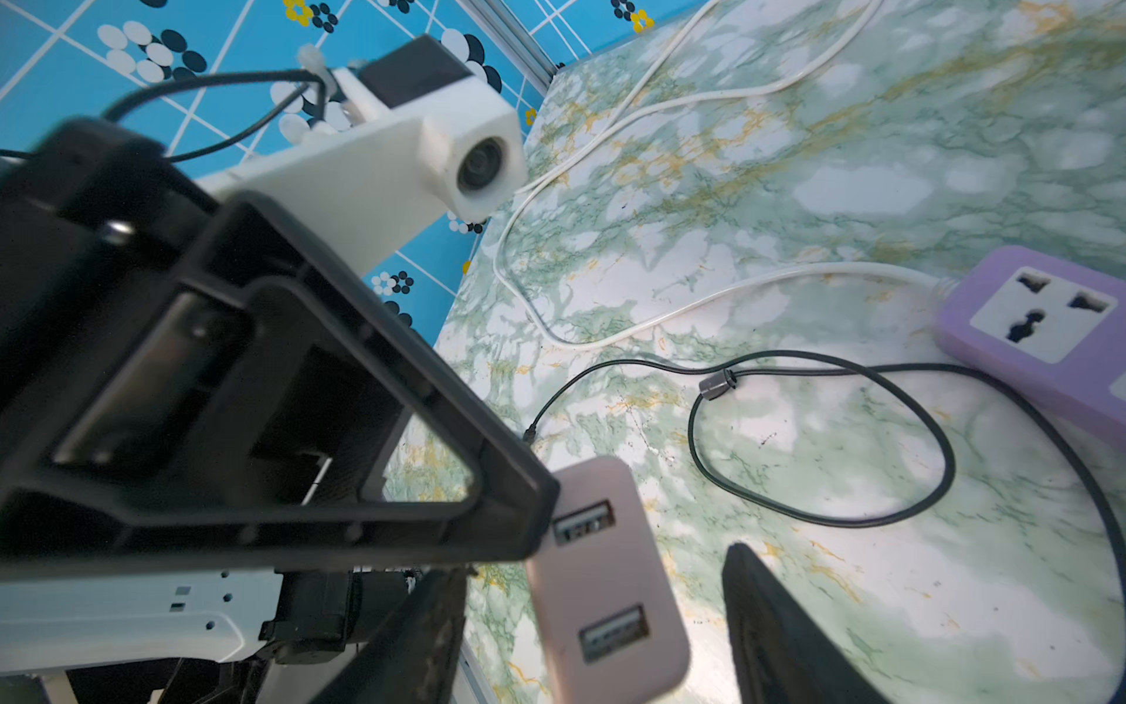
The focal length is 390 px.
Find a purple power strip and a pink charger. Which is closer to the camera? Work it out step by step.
Purple power strip: at (1034, 316), depth ~ 17.6 cm
Pink charger: at (607, 617), depth ~ 7.0 cm
Comparison: 7.0 < 17.6
Closer: pink charger
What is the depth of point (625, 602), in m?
0.071
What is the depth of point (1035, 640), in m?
0.164
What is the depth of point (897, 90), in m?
0.284
